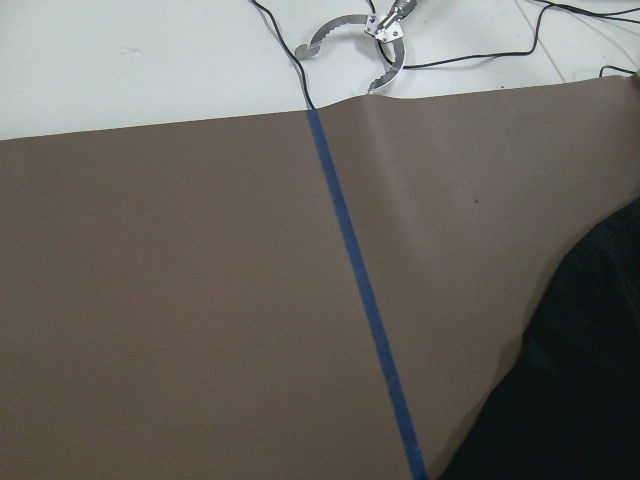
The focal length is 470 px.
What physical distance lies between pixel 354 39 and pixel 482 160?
0.289m

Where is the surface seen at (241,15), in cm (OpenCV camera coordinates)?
(-10.2, -29.3, 59.8)

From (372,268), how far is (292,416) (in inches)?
4.84

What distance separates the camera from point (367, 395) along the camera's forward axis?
317 millimetres

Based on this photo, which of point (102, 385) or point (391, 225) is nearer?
point (102, 385)

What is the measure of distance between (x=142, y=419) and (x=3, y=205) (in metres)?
0.184

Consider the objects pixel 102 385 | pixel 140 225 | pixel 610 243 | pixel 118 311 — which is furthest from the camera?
pixel 610 243

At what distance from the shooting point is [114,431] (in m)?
0.283

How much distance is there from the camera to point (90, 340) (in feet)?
0.992

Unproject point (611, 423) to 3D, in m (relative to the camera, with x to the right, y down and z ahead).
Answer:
(0.210, 0.131, 0.334)

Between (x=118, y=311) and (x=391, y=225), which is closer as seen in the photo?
(x=118, y=311)

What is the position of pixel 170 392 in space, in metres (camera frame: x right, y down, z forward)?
(-0.096, 0.096, 0.297)

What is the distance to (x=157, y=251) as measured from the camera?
33.6 cm

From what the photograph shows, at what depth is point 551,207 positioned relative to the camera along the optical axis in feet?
1.355

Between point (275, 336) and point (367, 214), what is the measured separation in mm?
124

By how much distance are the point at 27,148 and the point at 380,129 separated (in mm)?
285

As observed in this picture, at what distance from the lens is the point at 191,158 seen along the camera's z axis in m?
0.373

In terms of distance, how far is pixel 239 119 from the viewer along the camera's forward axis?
15.63 inches

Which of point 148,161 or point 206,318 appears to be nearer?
point 206,318

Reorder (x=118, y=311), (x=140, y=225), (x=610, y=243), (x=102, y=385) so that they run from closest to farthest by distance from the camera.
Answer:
(x=102, y=385) < (x=118, y=311) < (x=140, y=225) < (x=610, y=243)

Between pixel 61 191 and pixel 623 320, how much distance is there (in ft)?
1.456

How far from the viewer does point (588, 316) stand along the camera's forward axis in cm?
36.7

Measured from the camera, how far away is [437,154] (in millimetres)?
416
